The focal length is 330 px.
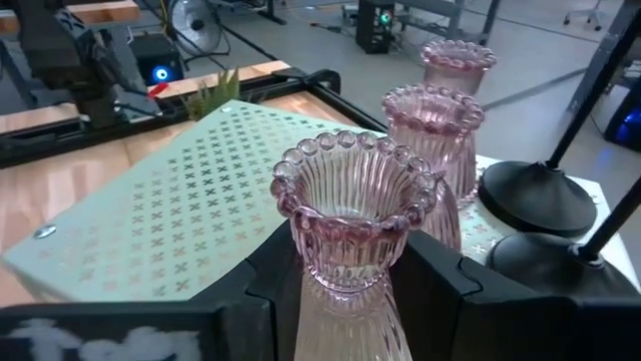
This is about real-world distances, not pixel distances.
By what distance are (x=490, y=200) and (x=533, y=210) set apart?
0.024 meters

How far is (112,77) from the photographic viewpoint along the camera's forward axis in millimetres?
468

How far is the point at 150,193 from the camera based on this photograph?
0.218m

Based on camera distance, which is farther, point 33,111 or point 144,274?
point 33,111

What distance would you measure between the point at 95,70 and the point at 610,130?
2828 millimetres

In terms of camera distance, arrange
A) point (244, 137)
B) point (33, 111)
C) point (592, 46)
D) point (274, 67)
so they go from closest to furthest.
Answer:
point (244, 137) < point (33, 111) < point (274, 67) < point (592, 46)

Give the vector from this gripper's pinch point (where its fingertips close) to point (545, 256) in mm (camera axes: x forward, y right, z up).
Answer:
(48, 99, -19)

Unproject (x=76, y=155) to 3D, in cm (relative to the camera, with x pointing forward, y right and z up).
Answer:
(48.1, -36.0, 3.3)

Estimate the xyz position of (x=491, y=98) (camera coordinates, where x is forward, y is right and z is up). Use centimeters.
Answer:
(261.0, 138.3, 63.9)

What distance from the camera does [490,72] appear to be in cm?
304.6

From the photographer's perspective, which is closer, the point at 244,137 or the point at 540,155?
the point at 244,137

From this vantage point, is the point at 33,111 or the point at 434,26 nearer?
the point at 33,111

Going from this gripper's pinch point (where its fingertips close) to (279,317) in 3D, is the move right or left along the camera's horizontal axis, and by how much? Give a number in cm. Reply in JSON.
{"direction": "left", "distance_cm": 1.9}

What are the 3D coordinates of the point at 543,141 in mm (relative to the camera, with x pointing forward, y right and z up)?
(2134, 1477, 240)

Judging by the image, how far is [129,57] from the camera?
4.592ft

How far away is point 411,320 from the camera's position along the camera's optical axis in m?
0.084

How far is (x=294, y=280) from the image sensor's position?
8.3 centimetres

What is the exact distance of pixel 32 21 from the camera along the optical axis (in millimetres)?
389

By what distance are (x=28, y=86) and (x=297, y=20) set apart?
10.203 feet

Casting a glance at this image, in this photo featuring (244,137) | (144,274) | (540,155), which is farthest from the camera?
(540,155)

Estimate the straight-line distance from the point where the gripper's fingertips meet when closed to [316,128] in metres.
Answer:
0.189

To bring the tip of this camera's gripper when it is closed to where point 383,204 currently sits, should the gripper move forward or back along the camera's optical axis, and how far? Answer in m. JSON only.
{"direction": "back", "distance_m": 0.017}

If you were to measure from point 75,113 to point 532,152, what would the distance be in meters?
2.299

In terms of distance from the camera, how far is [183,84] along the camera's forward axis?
66.6 cm

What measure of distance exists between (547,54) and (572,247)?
4271mm

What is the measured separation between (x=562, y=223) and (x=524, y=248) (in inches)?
1.64

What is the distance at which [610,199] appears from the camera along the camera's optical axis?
5.598 ft
